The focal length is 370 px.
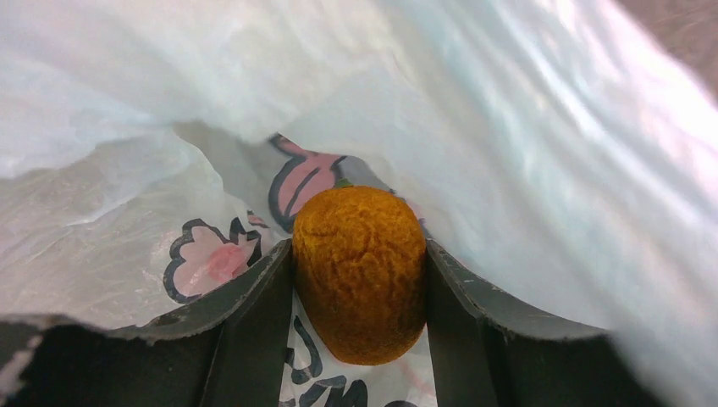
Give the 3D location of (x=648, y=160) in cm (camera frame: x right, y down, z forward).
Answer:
(21.7, -3.4, 27.8)

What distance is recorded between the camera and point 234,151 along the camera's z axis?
20.7cm

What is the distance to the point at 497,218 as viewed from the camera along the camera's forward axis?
24.1 cm

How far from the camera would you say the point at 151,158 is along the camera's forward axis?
19.8cm

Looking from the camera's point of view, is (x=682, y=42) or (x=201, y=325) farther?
(x=682, y=42)

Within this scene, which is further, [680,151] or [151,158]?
[680,151]

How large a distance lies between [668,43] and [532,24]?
0.13 metres

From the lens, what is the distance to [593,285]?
0.25 meters

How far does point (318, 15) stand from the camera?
23.2 centimetres

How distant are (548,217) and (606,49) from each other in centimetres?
15.1

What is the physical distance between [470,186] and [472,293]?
0.515 ft

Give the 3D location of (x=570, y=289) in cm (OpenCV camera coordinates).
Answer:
(14.0, 5.7, 24.8)

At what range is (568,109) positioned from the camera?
0.876 ft

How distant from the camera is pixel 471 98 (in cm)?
24.9

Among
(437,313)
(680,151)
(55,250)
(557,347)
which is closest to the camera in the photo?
(557,347)

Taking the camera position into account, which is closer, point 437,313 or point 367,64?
point 437,313

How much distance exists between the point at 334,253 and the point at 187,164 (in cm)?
12.3

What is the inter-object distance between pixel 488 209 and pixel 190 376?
0.21 m

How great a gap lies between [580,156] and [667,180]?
0.08 meters

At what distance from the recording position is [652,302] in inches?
10.20

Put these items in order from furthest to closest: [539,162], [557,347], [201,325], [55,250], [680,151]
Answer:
[680,151]
[539,162]
[55,250]
[201,325]
[557,347]

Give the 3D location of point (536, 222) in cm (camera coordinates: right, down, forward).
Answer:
(11.6, 1.2, 24.7)

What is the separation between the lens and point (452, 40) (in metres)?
0.25
